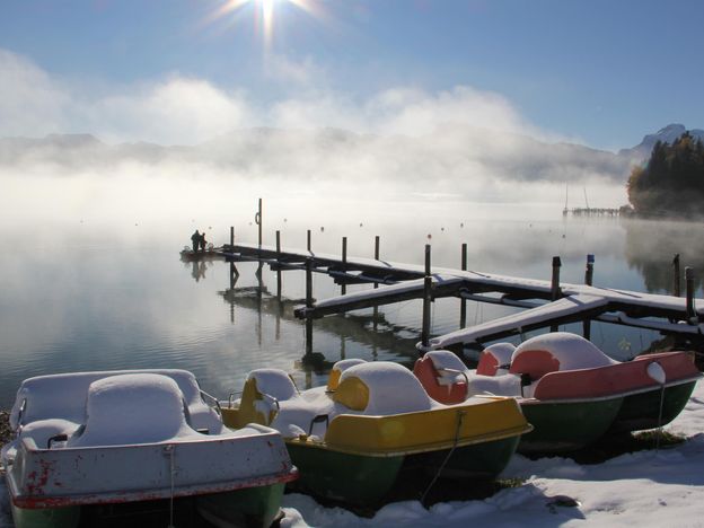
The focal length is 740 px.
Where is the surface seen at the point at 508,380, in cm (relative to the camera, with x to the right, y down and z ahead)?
(217, 162, 1032)

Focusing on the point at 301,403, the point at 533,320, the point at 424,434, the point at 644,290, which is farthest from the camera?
the point at 644,290

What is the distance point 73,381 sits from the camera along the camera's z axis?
30.1ft

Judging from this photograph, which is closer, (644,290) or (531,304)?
(531,304)

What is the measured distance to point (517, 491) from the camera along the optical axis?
7.80 m

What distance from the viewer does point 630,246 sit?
223ft

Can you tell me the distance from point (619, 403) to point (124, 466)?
20.9ft

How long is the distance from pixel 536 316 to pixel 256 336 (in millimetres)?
9685

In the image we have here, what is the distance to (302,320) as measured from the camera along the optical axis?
26.5 m

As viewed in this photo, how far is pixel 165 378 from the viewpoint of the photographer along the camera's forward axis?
7079 millimetres

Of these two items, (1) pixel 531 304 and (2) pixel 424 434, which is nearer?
(2) pixel 424 434

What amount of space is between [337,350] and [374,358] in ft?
4.43

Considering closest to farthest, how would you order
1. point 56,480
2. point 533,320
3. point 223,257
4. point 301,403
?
1. point 56,480
2. point 301,403
3. point 533,320
4. point 223,257

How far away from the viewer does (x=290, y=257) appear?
38.6 meters

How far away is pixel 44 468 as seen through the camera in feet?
19.6

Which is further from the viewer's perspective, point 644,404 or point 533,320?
point 533,320

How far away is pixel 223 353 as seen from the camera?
67.9ft

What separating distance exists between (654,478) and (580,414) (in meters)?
1.76

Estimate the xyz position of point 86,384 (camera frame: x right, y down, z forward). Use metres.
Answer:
(-3.32, 1.50, 9.19)

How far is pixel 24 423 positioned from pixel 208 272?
34770mm

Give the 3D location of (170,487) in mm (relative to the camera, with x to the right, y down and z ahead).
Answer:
(-1471, 1819, 5994)

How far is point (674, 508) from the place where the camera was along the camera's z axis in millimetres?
6603

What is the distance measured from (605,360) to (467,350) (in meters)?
10.1
